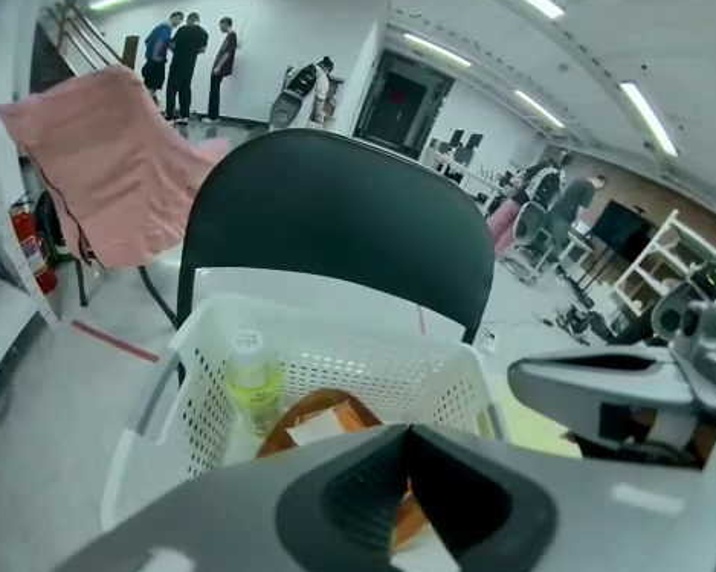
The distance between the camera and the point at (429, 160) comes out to 486.2 centimeters.
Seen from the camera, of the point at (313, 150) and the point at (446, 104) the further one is the point at (446, 104).
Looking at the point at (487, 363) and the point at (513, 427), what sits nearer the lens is the point at (513, 427).
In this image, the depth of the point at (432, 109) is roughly 474.2 centimeters.
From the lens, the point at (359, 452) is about 7.0 centimeters away.
